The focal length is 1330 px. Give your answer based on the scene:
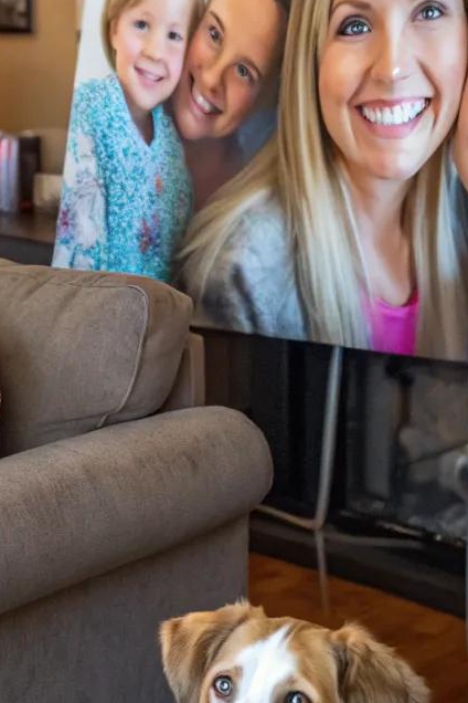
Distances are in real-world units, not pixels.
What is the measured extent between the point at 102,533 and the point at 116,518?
0.11 ft

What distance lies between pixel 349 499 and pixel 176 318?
129 centimetres

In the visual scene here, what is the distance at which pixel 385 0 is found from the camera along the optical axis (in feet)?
8.63

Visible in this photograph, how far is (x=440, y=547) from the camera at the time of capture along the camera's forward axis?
3196 millimetres

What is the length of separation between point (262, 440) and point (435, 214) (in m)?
0.66

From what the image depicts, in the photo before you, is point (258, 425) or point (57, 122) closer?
point (258, 425)

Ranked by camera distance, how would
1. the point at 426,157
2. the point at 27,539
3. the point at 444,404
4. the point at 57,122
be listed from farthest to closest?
the point at 57,122 → the point at 444,404 → the point at 426,157 → the point at 27,539

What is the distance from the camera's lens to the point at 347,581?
3.33m

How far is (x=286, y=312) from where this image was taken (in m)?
2.92

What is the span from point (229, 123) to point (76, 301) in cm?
86

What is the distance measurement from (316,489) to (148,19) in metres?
1.26

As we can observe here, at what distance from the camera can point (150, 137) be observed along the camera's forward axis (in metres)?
3.08

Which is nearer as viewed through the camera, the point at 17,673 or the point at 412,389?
the point at 17,673

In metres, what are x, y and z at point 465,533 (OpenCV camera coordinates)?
(0.54, 0.42, 3.20)

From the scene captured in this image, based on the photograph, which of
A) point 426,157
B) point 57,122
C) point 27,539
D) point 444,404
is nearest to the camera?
point 27,539

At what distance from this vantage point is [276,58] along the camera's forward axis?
2877 millimetres

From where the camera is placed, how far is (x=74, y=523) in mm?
1959

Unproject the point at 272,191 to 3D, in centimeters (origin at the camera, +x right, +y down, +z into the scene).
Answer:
(8, -35, 291)

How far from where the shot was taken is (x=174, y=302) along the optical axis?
2.28m

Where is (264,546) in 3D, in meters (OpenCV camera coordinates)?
(0.08, 0.49, 3.50)

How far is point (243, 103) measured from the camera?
294 cm

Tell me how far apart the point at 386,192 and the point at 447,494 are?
85cm

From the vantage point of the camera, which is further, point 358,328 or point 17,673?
point 358,328
